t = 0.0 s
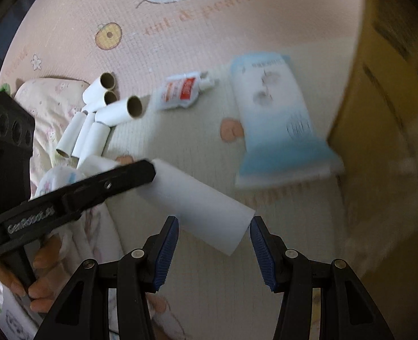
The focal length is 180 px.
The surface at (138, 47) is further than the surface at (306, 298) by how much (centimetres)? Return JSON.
{"result_cm": 22.1}
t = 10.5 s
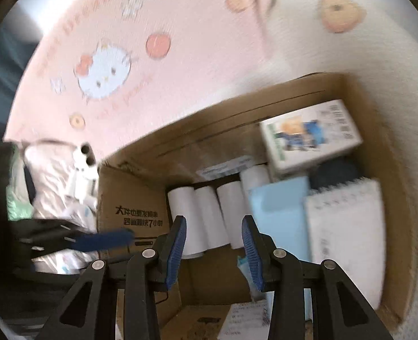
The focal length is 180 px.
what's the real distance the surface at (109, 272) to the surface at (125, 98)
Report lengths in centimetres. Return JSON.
{"result_cm": 45.6}
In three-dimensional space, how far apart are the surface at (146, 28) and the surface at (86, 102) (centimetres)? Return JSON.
{"result_cm": 26.9}
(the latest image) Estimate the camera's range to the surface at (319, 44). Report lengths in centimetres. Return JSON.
{"result_cm": 22.6}
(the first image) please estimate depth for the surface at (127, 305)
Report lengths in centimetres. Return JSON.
{"result_cm": 4.3}
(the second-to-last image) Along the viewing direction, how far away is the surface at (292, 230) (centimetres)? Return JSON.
{"result_cm": 17.7}
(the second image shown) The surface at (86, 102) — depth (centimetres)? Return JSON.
{"result_cm": 39.1}
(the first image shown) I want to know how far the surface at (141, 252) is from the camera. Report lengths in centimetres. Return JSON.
{"result_cm": 7.3}
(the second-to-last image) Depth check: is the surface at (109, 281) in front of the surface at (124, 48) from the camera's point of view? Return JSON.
{"result": true}
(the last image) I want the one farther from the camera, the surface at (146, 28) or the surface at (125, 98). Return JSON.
{"result": "surface at (125, 98)"}
